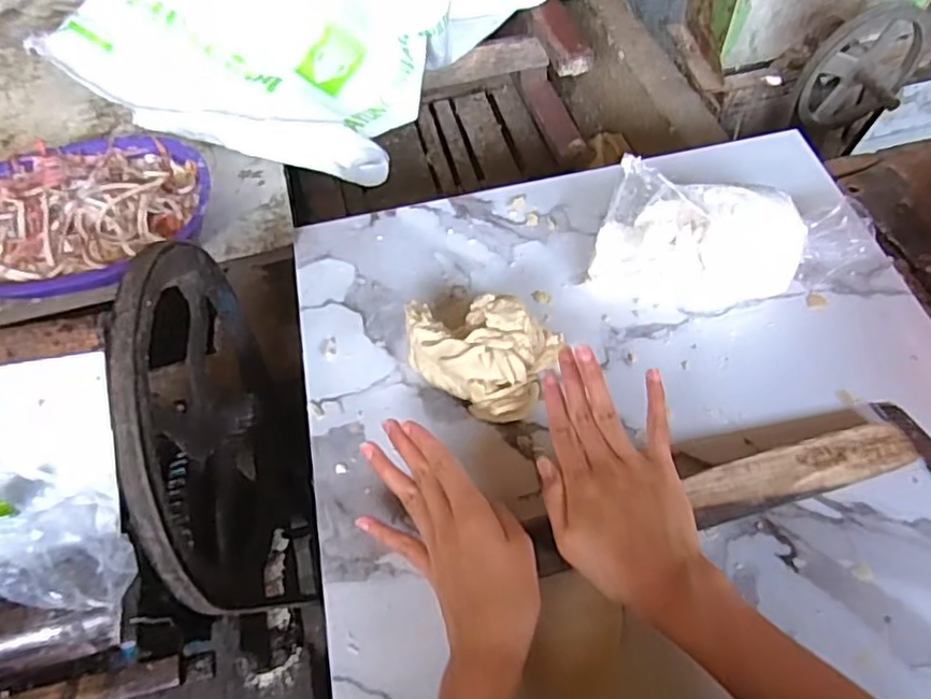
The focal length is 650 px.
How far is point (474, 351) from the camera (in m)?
0.459
